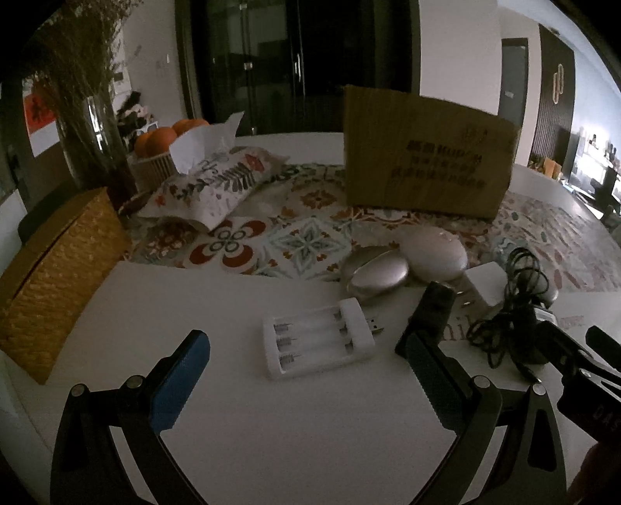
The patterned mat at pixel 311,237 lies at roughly 25.7 cm from the camera.
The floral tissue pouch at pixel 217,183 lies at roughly 26.5 cm from the camera.
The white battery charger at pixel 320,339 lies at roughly 16.6 cm from the camera.
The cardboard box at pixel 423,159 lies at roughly 23.1 cm from the camera.
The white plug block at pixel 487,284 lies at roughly 16.5 cm from the camera.
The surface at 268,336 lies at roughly 15.9 cm from the camera.
